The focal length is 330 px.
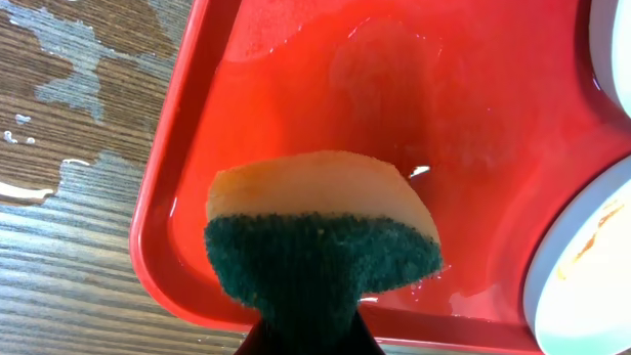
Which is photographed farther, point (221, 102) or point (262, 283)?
point (221, 102)

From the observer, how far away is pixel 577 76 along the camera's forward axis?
17.2 centimetres

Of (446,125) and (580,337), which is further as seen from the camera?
(580,337)

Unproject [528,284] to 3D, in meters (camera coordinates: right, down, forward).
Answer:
(0.141, 0.071, 0.219)

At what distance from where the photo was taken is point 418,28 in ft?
0.460

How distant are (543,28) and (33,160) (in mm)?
224

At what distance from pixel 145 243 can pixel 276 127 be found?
6.9cm

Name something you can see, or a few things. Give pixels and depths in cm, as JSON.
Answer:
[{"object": "sponge", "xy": [323, 238], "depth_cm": 6.7}]

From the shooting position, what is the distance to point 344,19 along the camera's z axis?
0.131m

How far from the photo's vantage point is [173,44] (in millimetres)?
119

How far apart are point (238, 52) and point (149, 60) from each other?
1.25 inches

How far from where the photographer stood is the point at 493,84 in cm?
16.1

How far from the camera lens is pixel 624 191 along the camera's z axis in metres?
0.194

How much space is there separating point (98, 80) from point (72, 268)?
83 millimetres

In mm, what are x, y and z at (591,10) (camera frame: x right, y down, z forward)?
(130, -79, 156)

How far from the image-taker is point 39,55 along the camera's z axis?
0.359 ft

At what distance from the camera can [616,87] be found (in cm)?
16.0
